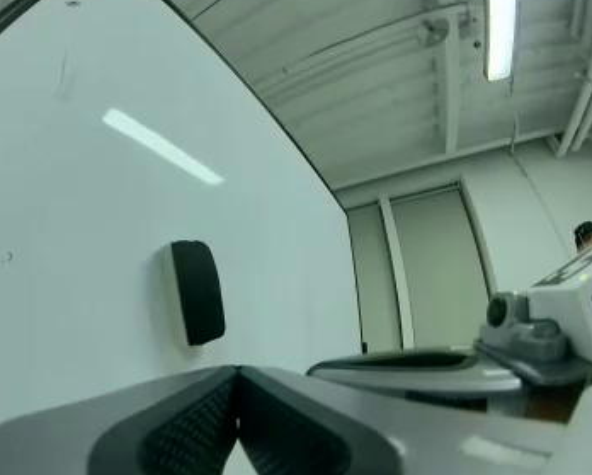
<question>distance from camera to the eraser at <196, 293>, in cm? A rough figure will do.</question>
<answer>25 cm.</answer>
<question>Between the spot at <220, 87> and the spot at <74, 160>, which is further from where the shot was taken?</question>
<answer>The spot at <220, 87>.</answer>
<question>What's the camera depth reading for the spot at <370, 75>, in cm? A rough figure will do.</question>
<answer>163 cm.</answer>
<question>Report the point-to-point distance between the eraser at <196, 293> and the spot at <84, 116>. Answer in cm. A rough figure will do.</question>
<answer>21 cm.</answer>
